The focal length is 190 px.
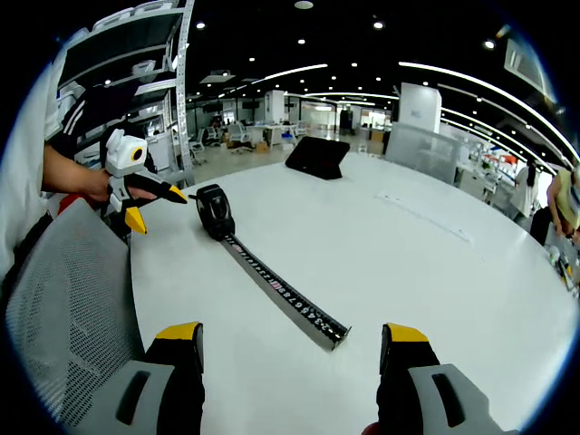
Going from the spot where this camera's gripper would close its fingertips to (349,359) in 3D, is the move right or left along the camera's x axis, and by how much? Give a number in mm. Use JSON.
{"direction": "right", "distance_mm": 52}

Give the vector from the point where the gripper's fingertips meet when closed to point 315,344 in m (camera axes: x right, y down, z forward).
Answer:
(0.019, 0.052, 0.041)

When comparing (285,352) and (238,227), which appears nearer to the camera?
(285,352)

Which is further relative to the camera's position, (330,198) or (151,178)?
(330,198)

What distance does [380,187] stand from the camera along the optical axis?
0.536 metres

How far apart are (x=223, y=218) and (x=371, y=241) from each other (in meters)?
0.252

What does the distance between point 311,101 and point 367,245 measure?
6159mm

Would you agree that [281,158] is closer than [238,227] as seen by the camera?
No

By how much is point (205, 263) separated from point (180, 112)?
0.911m

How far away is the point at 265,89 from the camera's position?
4.692 m

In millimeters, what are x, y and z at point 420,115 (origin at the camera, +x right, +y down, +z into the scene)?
(3471, -3124, 3625)

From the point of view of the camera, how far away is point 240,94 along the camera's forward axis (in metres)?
4.662

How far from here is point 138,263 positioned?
0.254 metres

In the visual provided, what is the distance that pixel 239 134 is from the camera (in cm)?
451.6

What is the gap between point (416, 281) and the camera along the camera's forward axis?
0.231 meters

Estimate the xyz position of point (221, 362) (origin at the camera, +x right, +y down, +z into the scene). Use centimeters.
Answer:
(-6.9, 12.8, 14.6)

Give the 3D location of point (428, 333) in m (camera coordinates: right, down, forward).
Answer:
(0.161, 0.121, 0.161)

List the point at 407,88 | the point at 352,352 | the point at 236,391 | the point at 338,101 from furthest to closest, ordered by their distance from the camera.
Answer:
1. the point at 338,101
2. the point at 407,88
3. the point at 352,352
4. the point at 236,391

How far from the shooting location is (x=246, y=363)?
14.8cm

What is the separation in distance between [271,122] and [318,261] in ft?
18.566

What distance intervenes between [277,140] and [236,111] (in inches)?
72.51

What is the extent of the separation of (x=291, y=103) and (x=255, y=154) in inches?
96.83

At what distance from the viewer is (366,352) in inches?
6.17

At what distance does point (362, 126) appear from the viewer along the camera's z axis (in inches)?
196.54

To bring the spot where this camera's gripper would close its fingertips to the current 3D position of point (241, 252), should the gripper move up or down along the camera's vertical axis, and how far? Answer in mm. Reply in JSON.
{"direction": "up", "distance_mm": 30}

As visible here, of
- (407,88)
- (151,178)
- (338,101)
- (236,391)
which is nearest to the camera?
(236,391)

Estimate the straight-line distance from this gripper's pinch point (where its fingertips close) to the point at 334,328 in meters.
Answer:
0.065
